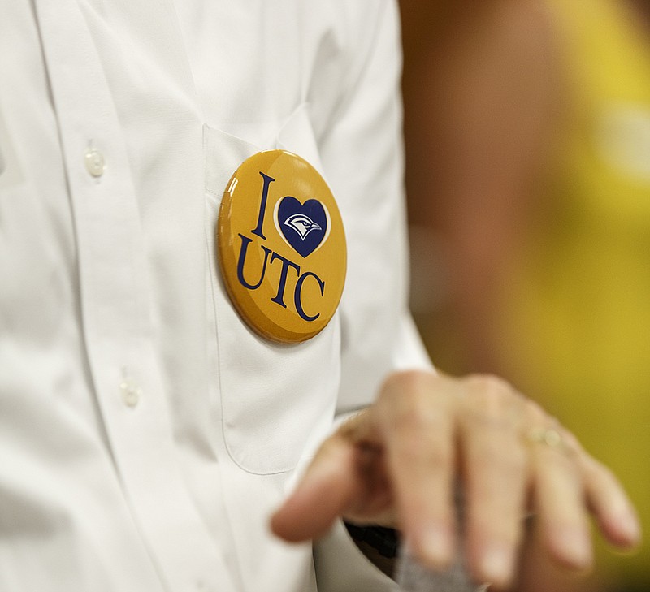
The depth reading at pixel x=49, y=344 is 0.415 m.
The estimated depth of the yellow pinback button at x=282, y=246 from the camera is 0.463 m.
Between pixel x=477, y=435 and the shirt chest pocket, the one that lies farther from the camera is the shirt chest pocket.
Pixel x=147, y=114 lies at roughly 0.443 m from the camera.
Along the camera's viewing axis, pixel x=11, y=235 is 0.408 m out.
